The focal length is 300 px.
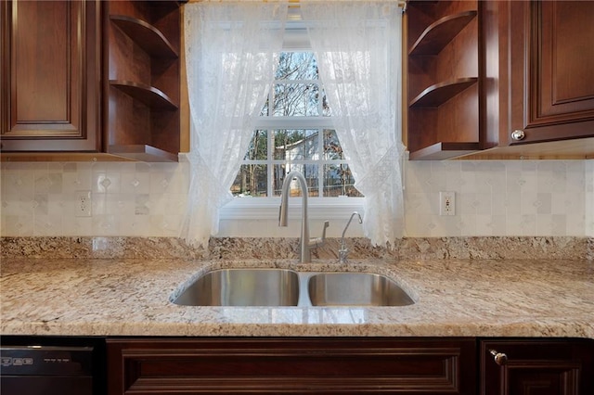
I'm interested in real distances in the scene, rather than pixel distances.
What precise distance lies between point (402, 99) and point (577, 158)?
88 centimetres

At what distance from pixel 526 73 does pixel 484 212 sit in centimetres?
70

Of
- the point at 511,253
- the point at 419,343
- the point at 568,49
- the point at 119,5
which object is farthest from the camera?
the point at 511,253

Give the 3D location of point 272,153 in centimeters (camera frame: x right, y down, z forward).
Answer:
(-14, -24, 168)

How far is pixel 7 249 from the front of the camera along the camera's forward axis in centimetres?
148

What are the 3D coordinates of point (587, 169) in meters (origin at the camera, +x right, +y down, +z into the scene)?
(1.39, -0.14, 1.46)

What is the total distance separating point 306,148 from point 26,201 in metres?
1.43

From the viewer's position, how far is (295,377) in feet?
2.64

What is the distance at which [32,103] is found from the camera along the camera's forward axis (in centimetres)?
113

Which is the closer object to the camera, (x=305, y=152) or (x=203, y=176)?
(x=203, y=176)

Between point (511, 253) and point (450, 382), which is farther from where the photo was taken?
point (511, 253)

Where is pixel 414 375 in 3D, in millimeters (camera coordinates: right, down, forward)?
(310, 472, 803)

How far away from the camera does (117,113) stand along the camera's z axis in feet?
4.09

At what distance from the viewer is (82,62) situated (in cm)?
112

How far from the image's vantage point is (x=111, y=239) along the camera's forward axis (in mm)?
1497

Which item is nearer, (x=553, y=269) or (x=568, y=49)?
(x=568, y=49)

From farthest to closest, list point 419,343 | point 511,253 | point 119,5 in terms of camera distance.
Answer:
point 511,253, point 119,5, point 419,343

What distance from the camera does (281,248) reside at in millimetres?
1519

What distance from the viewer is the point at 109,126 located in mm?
1165

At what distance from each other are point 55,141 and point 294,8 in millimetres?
1214

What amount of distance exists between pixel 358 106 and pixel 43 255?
169cm

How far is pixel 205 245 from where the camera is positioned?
145 cm

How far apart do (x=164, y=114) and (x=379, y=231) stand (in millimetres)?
1212
